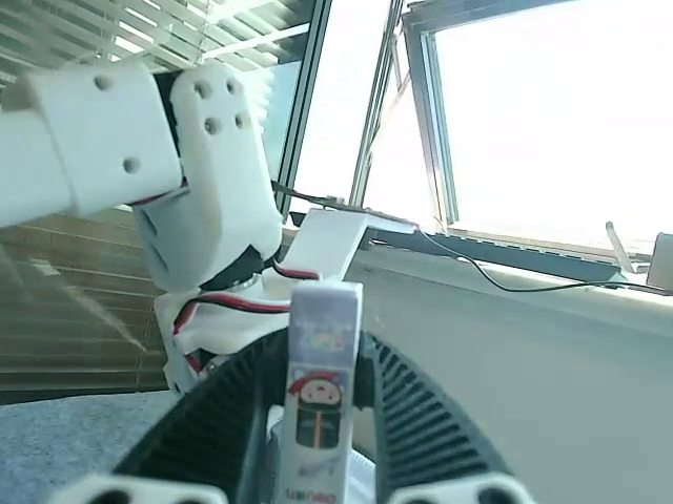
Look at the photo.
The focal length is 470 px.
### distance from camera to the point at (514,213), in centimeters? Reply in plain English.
From the lens, the point at (514,213) is about 92.6 centimeters away.

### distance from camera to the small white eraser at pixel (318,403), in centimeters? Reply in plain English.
The small white eraser at pixel (318,403) lies at roughly 11.2 centimeters from the camera.

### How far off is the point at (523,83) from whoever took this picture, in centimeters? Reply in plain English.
The camera is separated from the point at (523,83) by 84.7 centimeters.

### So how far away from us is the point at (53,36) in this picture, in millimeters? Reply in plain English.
The estimated depth of the point at (53,36) from the camera is 598 millimeters.

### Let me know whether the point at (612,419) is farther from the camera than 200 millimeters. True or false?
true

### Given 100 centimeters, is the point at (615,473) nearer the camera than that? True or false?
true

